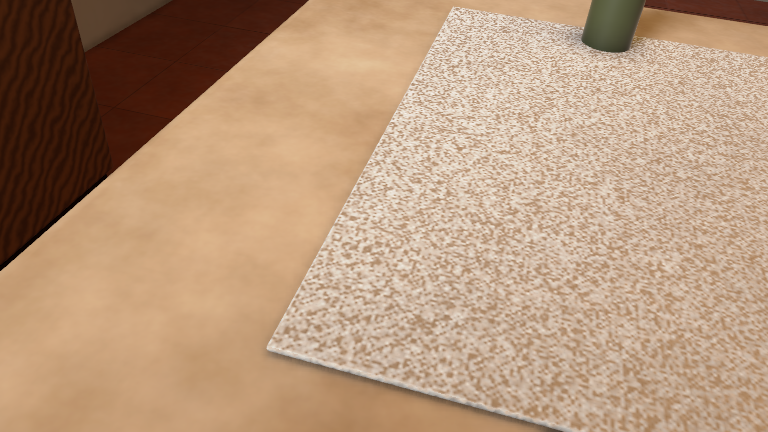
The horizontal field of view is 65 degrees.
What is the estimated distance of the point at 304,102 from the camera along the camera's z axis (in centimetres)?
67.6

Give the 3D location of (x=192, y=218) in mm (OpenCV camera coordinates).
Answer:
(-161, 2, 507)

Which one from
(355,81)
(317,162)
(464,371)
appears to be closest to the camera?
(464,371)

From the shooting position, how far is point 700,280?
48.0cm

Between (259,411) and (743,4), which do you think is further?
(743,4)

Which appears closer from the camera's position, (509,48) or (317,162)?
(317,162)

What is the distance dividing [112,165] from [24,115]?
0.403 metres

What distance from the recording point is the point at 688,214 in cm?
54.8

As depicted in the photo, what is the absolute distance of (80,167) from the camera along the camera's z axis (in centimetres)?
175.6

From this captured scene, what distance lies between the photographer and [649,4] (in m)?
3.692

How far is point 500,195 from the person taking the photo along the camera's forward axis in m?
0.552

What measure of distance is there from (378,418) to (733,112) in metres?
0.594

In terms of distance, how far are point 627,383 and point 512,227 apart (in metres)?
0.164

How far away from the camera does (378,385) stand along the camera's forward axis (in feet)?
1.279

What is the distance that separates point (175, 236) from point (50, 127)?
135.4 centimetres

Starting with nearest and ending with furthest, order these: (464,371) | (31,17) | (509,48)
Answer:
(464,371) < (509,48) < (31,17)

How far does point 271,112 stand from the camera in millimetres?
654

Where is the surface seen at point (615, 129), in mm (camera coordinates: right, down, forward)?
(254, -95, 663)

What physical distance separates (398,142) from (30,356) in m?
0.368

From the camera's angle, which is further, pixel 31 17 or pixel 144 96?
pixel 144 96

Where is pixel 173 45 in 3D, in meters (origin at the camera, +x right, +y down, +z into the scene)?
(-0.970, -0.786, 2.781)

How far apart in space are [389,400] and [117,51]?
2.737 meters

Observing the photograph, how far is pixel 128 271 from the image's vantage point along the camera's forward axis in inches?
17.88
